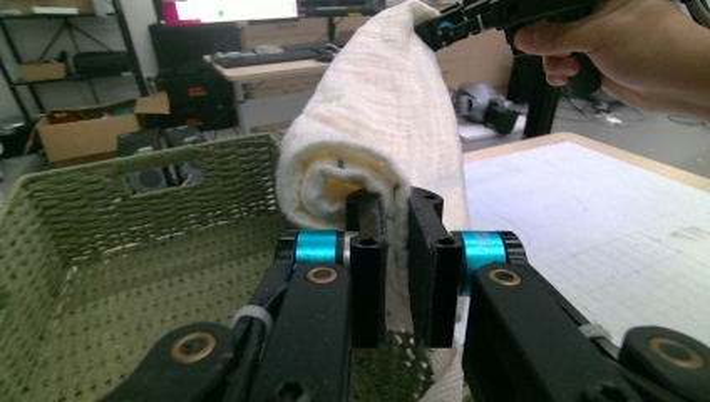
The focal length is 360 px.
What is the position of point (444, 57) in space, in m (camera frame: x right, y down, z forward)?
(0.742, -1.192, 3.017)

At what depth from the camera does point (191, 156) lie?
426mm

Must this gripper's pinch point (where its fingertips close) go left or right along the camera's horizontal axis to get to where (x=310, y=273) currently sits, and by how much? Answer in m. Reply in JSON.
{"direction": "left", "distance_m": 0.018}

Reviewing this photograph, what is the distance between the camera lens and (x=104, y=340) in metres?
0.330

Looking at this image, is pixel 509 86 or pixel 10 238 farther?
pixel 509 86

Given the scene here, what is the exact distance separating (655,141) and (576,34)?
2886mm

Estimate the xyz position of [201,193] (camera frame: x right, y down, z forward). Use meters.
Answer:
(-0.191, -0.009, 0.452)

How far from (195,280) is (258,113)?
5.508 ft

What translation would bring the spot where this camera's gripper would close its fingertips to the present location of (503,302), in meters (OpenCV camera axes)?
(0.016, 0.010, -0.051)

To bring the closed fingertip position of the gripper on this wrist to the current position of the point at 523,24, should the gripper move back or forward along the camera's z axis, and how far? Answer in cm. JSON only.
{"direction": "forward", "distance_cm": 14.7}

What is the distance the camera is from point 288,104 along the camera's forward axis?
2005 millimetres

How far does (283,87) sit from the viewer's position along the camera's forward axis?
2031 millimetres

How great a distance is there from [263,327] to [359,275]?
0.023 m

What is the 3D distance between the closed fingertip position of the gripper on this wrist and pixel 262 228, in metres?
0.384

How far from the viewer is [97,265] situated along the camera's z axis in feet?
1.378

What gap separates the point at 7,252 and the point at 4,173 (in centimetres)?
265.2

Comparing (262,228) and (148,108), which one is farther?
(148,108)

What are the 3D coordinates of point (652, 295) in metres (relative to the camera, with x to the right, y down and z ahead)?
(0.304, 0.097, 0.369)

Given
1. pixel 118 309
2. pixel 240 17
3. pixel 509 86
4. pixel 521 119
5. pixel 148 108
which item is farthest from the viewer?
pixel 509 86

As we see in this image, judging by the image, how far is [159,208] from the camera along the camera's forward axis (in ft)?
1.434

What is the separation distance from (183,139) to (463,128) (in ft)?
6.023

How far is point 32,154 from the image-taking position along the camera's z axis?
7.866 feet

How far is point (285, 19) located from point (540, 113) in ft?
4.072

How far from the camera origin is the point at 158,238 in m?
0.452

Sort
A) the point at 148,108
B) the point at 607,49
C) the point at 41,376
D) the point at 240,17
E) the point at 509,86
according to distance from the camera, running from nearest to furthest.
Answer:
the point at 607,49
the point at 41,376
the point at 240,17
the point at 148,108
the point at 509,86

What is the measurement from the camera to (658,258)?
0.418 metres

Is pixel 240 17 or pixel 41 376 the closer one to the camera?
pixel 41 376
